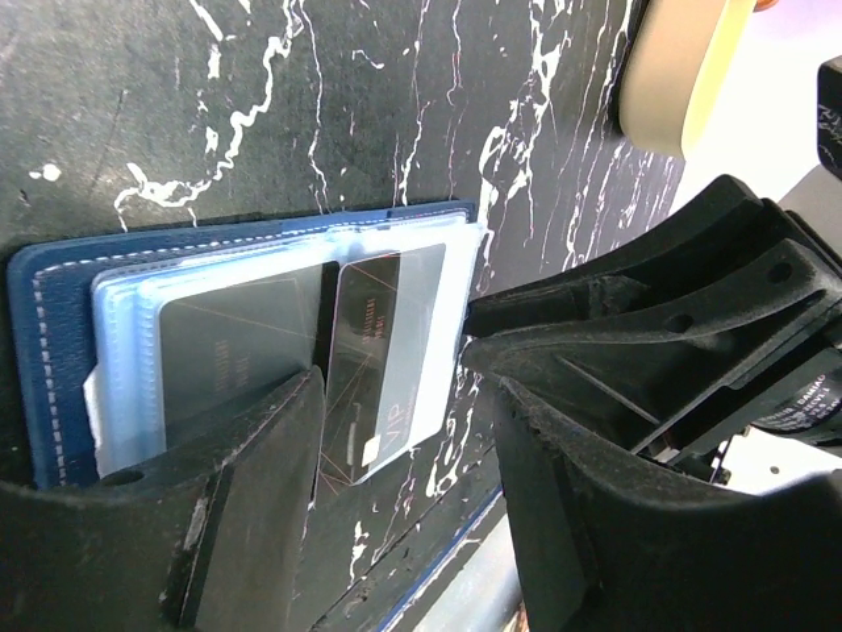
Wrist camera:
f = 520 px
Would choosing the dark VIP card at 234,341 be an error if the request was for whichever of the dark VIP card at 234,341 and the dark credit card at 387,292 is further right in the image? yes
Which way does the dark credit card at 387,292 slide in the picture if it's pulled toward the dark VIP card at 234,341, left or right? left
